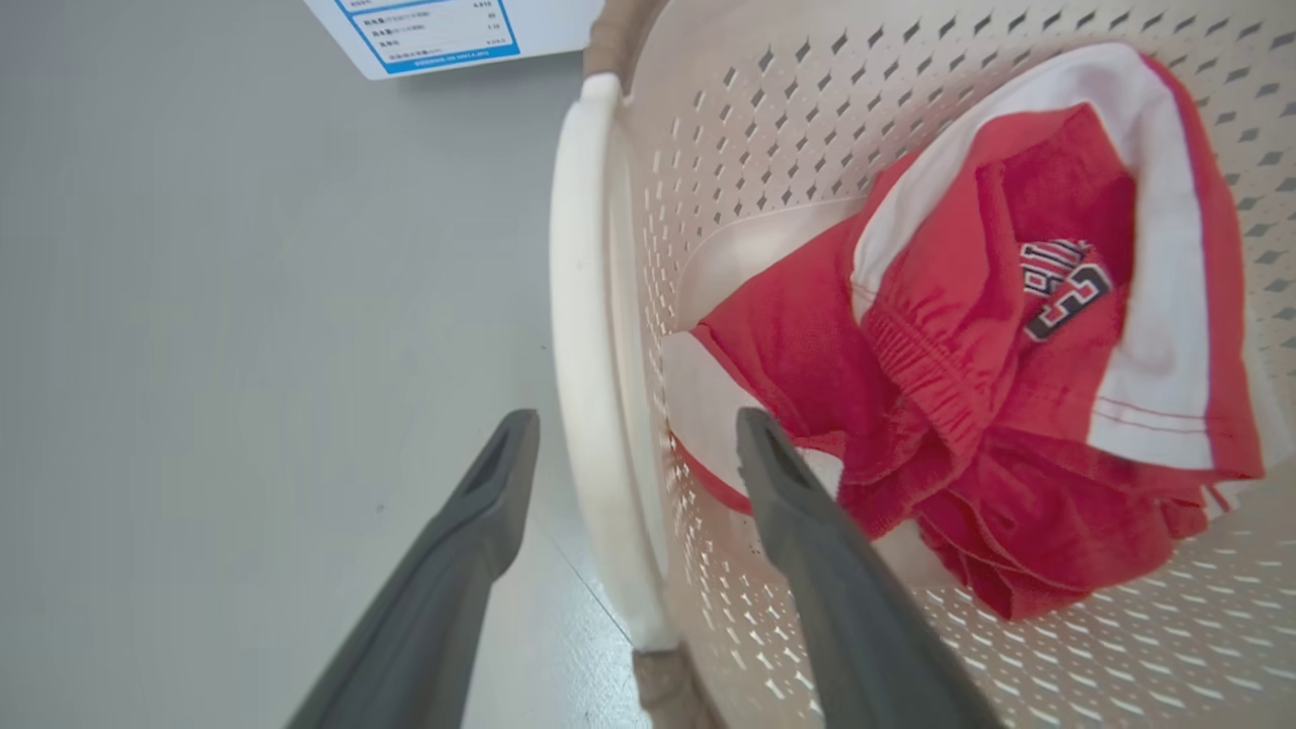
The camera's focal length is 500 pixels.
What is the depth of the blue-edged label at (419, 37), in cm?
22.5
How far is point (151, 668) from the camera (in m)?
0.24
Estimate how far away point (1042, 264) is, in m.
0.18
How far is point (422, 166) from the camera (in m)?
0.28
